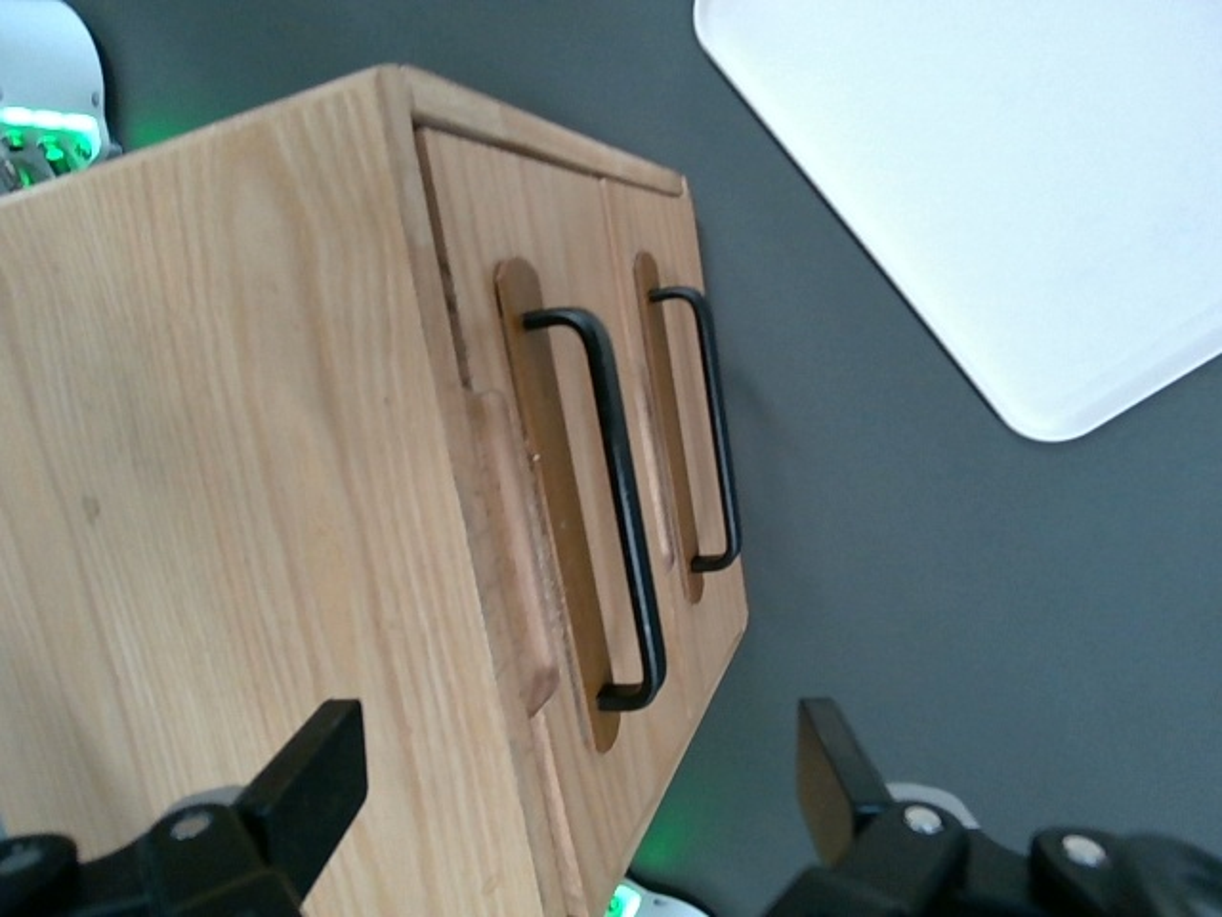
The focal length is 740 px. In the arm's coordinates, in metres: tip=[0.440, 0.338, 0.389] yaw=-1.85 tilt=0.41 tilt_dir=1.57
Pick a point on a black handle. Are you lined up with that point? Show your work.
Black handle: pixel (617, 696)
Where the gripper would land: (832, 403)
Gap right in the image ≈ -0.048 m
Gap up in the image ≈ -0.082 m
Image right, in the arm's axes = (cos(yaw), sin(yaw)) = (cos(-1.85), sin(-1.85)) = (-0.276, -0.961)
Image up, in the arm's axes = (-sin(yaw), cos(yaw)) = (0.961, -0.276)
Move = gap right * image right + gap up * image up = -0.048 * (-0.276, -0.961) + (-0.082) * (0.961, -0.276) = (-0.066, 0.069) m
New position = tip + move = (0.440, 0.338) + (-0.066, 0.069) = (0.374, 0.407) m
Length of the move = sqrt((-0.066)^2 + 0.069^2) = 0.095 m
Lined up (within 0.02 m)? 0.095 >= 0.02, so no
